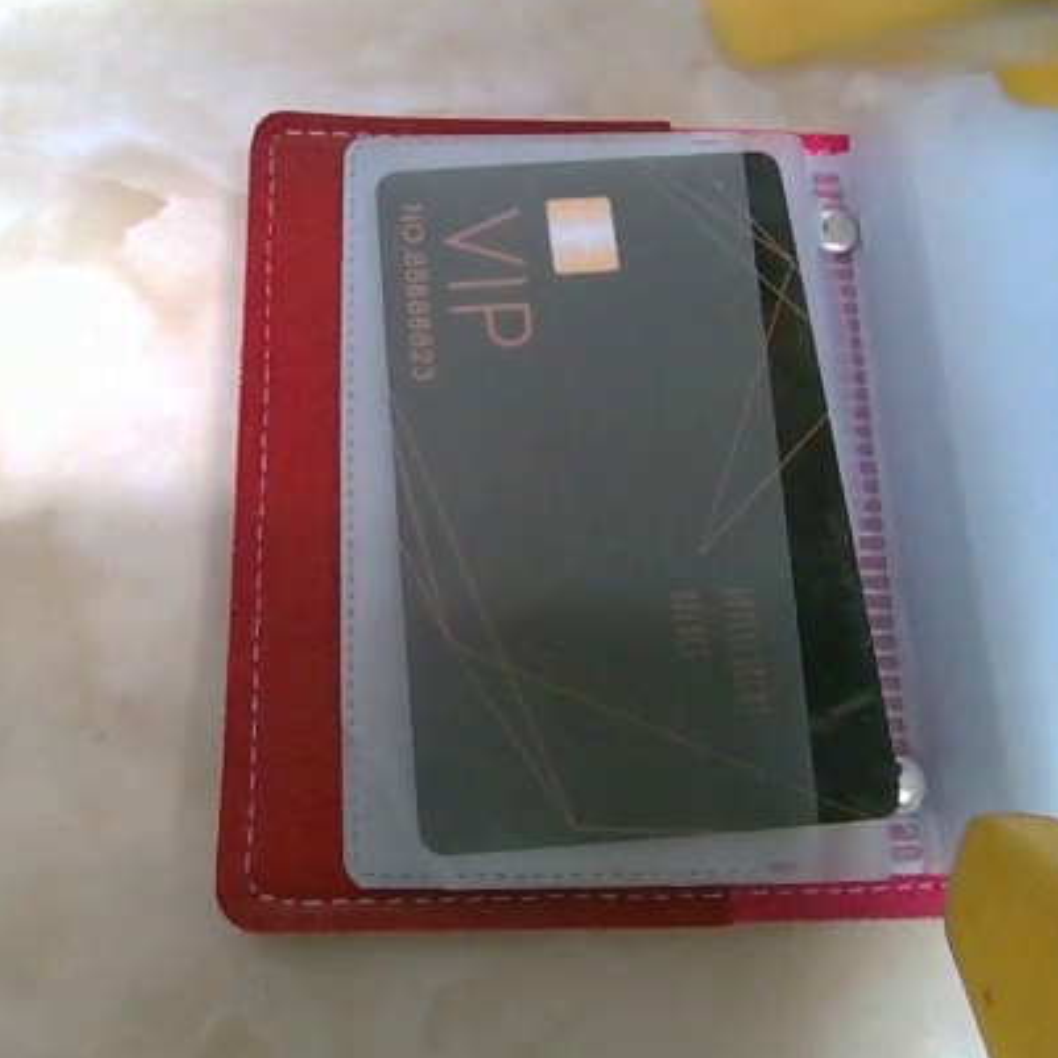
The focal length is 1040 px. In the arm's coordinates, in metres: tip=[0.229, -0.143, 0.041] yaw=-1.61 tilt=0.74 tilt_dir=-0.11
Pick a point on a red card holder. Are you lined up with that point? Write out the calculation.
Red card holder: pixel (286, 882)
Spot straight below the gripper: (437, 845)
Error right in the image ≈ -0.016 m
Error up in the image ≈ -0.004 m
Image right, in the arm's axes = (cos(yaw), sin(yaw)) = (cos(-1.61), sin(-1.61)) = (-0.039, -0.999)
Image up, in the arm's axes = (-sin(yaw), cos(yaw)) = (0.999, -0.039)
Move = error right · image right + error up · image up = -0.016 · (-0.039, -0.999) + (-0.004) · (0.999, -0.039) = (-0.003, 0.016) m
Goal = tip + move = (0.229, -0.143) + (-0.003, 0.016) = (0.226, -0.127) m
Distance to move = √((-0.003)² + 0.016²) = 0.016 m
Lined up (within 0.02 m)? 0.016 < 0.02, so yes
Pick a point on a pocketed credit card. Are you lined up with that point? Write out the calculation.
Pocketed credit card: pixel (645, 658)
Spot straight below the gripper: (437, 845)
Error right in the image ≈ 0.024 m
Error up in the image ≈ 0.021 m
Image right, in the arm's axes = (cos(yaw), sin(yaw)) = (cos(-1.61), sin(-1.61)) = (-0.039, -0.999)
Image up, in the arm's axes = (-sin(yaw), cos(yaw)) = (0.999, -0.039)
Move = error right · image right + error up · image up = 0.024 · (-0.039, -0.999) + 0.021 · (0.999, -0.039) = (0.020, -0.025) m
Goal = tip + move = (0.229, -0.143) + (0.020, -0.025) = (0.249, -0.168) m
Distance to move = √(0.020² + (-0.025)²) = 0.032 m
Lined up (within 0.02 m)? 0.032 ≥ 0.02, so no
